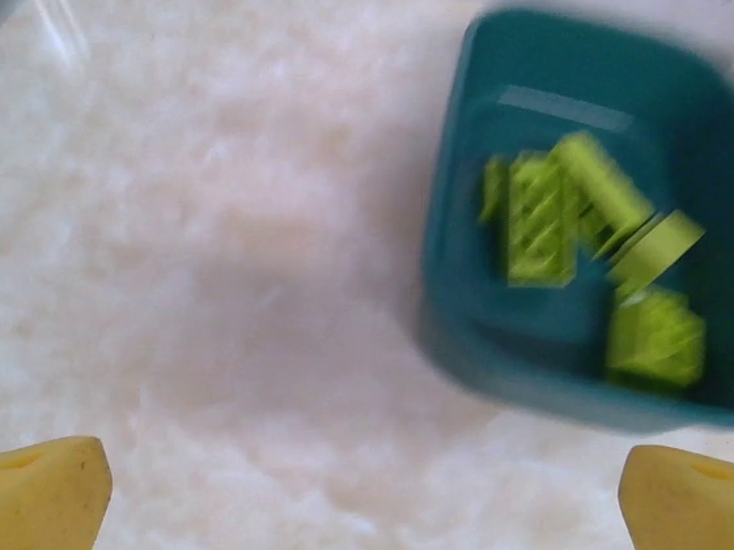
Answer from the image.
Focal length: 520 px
Query: Depth check: which is nearer the camera, the spot at pixel (391,295) or the spot at pixel (389,467)? Use a full sentence.
Result: Between the spot at pixel (391,295) and the spot at pixel (389,467), the one closer to the camera is the spot at pixel (389,467).
Query: Tell me the depth offset from the spot at pixel (84,540) to the spot at pixel (319,212). Use a full sentence.
Result: From the camera, the spot at pixel (319,212) is more distant than the spot at pixel (84,540) by 21.2 centimeters.
Query: Depth reading at the spot at pixel (629,80)? Use a full sentence.
Result: In camera coordinates, the spot at pixel (629,80) has a depth of 32.6 centimeters.
Query: please estimate depth for the spot at pixel (637,94)
Use a full sentence.
Result: The z-distance from the camera to the spot at pixel (637,94) is 33.0 centimeters.
Query: From where this photo was taken, how far away is the spot at pixel (720,77)? Use a full sentence.
Result: The camera sees the spot at pixel (720,77) at a depth of 30.0 centimeters.
